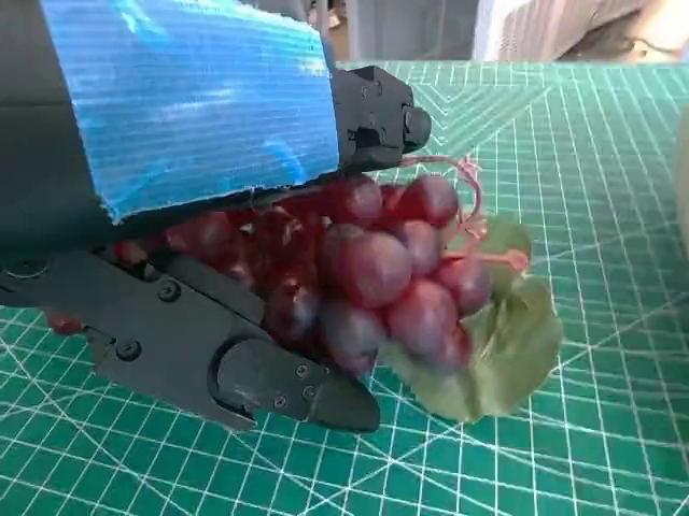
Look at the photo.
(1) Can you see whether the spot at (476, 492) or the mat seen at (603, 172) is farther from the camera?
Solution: The mat seen at (603, 172).
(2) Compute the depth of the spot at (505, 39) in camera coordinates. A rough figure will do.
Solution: 130 cm.
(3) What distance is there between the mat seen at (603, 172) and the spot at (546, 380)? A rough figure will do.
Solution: 12 cm.
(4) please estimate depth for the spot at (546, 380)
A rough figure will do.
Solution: 13 cm.
